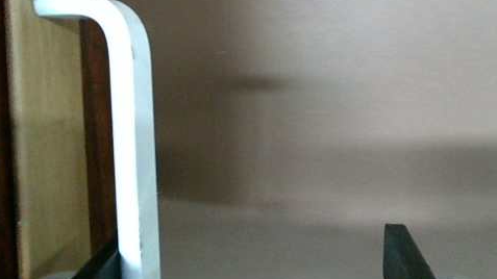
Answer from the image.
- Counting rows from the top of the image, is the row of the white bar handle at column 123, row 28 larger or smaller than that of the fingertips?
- Smaller.
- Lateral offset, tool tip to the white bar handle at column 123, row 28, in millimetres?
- Left 39 millimetres.
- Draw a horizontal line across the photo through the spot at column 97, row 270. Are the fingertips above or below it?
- Above.
